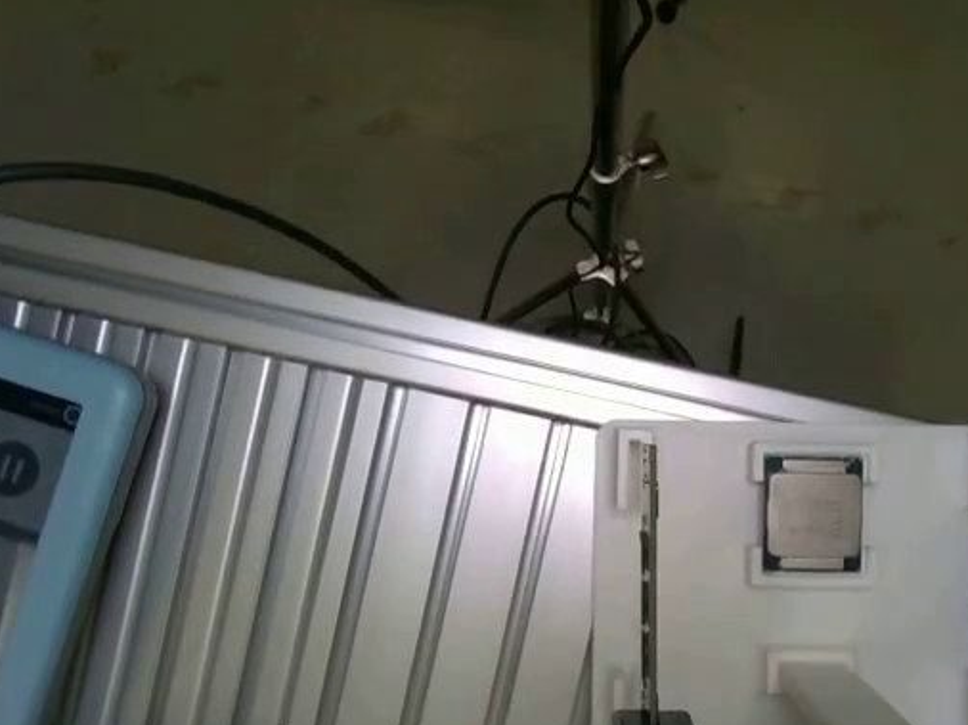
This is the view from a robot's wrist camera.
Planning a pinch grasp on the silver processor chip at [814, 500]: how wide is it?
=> 4.3 cm wide.
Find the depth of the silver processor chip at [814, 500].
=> It's about 33.9 cm away.
